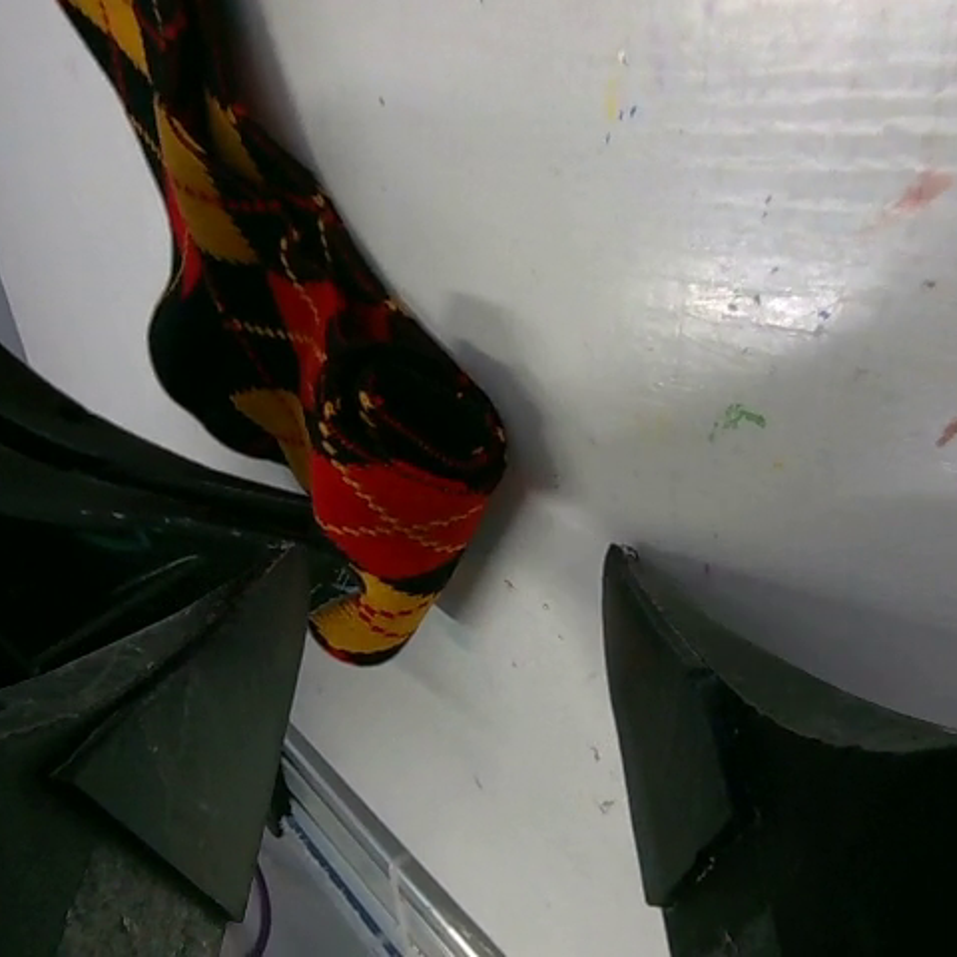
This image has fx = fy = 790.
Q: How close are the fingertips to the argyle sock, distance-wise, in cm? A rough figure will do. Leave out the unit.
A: 9
